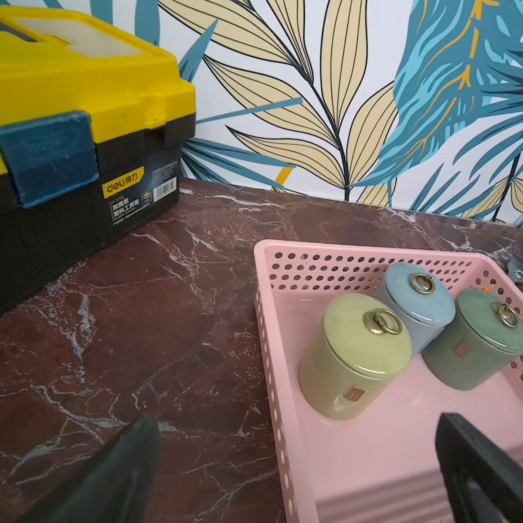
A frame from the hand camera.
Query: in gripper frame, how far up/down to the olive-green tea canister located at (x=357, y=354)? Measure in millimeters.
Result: The up/down offset of the olive-green tea canister located at (x=357, y=354) from the tool axis, in the tool frame, is 78mm down.
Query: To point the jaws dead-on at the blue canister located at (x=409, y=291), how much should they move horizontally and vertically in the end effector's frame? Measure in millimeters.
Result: The in-plane displacement from the gripper axis to the blue canister located at (x=409, y=291) amounts to 114mm right and 72mm down.
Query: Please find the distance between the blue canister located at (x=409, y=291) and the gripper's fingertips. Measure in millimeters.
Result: The gap between the jaw tips and the blue canister located at (x=409, y=291) is about 232mm.
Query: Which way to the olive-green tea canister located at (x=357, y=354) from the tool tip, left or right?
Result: In the photo, the olive-green tea canister located at (x=357, y=354) is found to the right of the gripper.
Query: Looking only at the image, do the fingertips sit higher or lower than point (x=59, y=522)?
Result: The fingertips are higher in the image.
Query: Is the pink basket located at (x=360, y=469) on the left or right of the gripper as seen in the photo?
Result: Measured against the claw, the pink basket lies right.
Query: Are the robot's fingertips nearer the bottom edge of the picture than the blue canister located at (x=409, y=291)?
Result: Yes.
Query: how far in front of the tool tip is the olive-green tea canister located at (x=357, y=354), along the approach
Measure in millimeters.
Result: The gripper's remaining advance to be level with the olive-green tea canister located at (x=357, y=354) is 112mm.
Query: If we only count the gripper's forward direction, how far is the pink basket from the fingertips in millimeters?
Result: The forward offset of the pink basket from the gripper's fingertips along the gripper's axis is 90mm.
